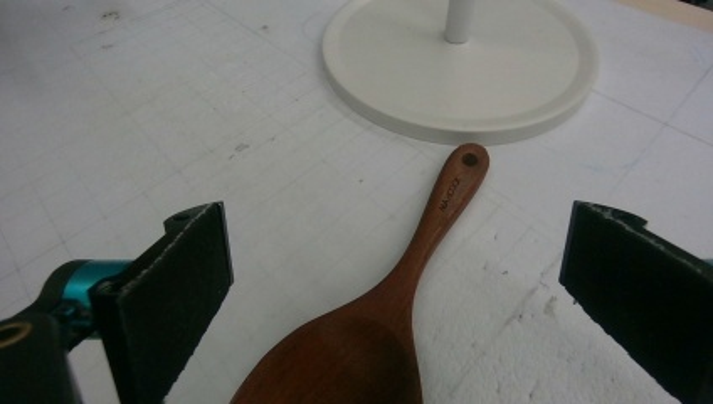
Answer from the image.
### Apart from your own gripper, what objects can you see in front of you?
A wooden spoon and a round white base with a post

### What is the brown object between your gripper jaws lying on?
A white, marked work surface

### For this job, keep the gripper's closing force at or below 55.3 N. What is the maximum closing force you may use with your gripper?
The maximum closing force is 55.3 N.

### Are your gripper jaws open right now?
Yes, they are apart

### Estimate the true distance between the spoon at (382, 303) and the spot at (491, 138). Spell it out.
Thirteen centimetres.

